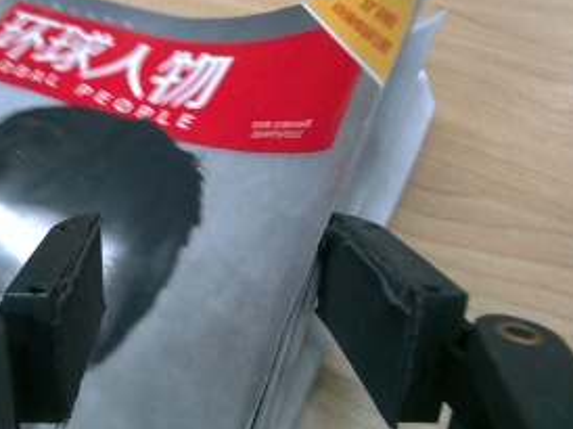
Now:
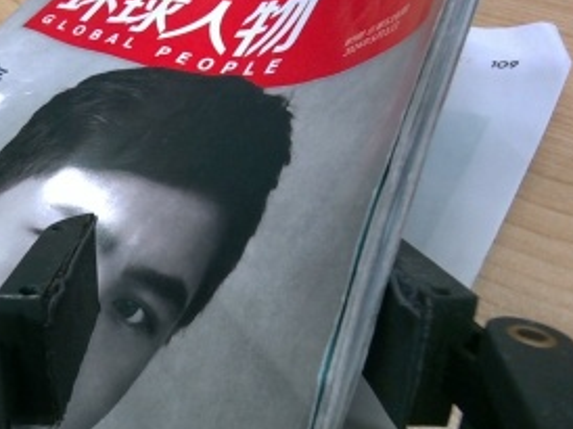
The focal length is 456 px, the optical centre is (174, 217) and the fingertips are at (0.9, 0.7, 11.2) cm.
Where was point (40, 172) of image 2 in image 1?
out of view
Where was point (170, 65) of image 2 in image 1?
[91, 105]
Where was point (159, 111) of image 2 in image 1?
[78, 149]
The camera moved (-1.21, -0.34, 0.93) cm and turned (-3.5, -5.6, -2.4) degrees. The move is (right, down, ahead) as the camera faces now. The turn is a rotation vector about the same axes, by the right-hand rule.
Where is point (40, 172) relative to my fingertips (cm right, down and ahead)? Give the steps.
In image 1: out of view, so can't triangulate
Depth by eye ≈ 15.5 cm
Right of the camera = (x - centre x) * depth / focal length = (40 - 174) * 15.5 / 456 = -4.6 cm
Down from the camera = (y - centre y) * depth / focal length = (172 - 217) * 15.5 / 456 = -1.5 cm
Offset = (right, down, depth) - fingertips = (-4.6, -1.5, 15.5) - (0.9, 0.7, 11.2) = (-5.5, -2.2, 4.3) cm
Between the fingers? no
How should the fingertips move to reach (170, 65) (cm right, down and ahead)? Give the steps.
In image 1: (91, 105)
Lens distortion: small
With the camera's turn undone = (91, 105) rotated by (3.5, 5.6, 2.4) degrees = (141, 74)
Parallax in x = 141 - 170 = -29 px
Pixels from centre = 141 - 174 = -33 px
Depth = (focal length * move right - pixels from centre * move ahead) / parallax = (456 * (-1.21) - (-33) * 0.93) / (-29) = (-551.76 - (-30.69)) / (-29) = -521.07 / (-29) = 18.0 cm
Right of the camera = (x - centre x) * depth / focal length = (170 - 174) * 18.0 / 456 = -0.2 cm
Down from the camera = (y - centre y) * depth / focal length = (65 - 217) * 18.0 / 456 = -6.0 cm
Offset = (right, down, depth) - fingertips = (-0.2, -6.0, 18.0) - (0.9, 0.7, 11.2) = (-1.1, -6.7, 6.8) cm
Between the fingers? no
